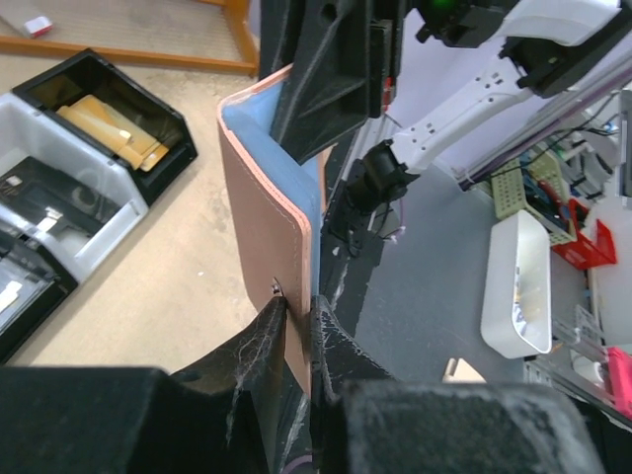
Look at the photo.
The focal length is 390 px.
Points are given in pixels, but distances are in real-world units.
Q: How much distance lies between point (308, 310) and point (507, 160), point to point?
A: Just about 89.3 cm.
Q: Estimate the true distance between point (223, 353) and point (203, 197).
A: Best guess: 51.2 cm.
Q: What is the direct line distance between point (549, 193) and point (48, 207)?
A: About 103.9 cm.
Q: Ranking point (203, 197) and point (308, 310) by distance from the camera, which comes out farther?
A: Point (203, 197) is more distant.
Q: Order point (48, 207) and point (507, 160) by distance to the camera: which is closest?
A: Point (48, 207), by the look of it.
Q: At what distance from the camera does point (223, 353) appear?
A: I'd estimate 8.8 cm.
